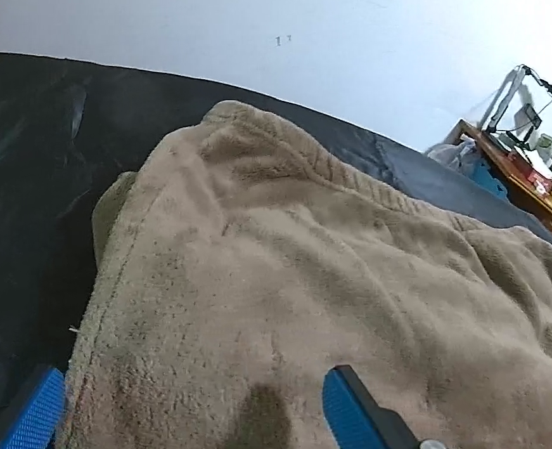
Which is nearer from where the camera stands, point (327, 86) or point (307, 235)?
point (307, 235)

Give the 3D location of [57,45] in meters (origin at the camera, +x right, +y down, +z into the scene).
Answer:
(-0.711, -0.651, 1.115)

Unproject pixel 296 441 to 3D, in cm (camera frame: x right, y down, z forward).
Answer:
(0.9, 6.9, 11.4)

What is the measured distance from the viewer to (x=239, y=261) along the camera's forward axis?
168 mm

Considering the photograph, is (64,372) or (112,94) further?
(112,94)

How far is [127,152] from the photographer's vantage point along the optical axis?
0.907 feet

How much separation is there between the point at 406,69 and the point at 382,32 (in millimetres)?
181

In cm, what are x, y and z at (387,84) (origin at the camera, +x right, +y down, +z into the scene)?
(45.0, -54.1, 142.8)

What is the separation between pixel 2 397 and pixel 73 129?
21.6 cm

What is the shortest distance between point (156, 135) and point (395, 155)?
0.307 m

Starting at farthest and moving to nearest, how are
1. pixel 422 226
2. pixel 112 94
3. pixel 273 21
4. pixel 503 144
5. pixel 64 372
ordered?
pixel 503 144
pixel 273 21
pixel 112 94
pixel 422 226
pixel 64 372

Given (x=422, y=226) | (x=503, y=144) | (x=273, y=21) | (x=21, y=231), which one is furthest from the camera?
(x=503, y=144)

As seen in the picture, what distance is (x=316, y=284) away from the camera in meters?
0.179

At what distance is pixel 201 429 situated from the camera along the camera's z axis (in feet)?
0.352

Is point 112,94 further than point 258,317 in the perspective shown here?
Yes

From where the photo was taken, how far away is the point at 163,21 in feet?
3.771

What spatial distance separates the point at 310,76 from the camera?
4.502 ft

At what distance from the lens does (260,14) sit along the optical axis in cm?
119.4

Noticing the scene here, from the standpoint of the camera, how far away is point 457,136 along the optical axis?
1.586m

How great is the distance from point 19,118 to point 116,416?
0.880ft

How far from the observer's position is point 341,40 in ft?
4.237

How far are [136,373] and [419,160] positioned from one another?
0.482 metres

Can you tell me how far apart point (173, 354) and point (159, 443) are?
0.101 feet
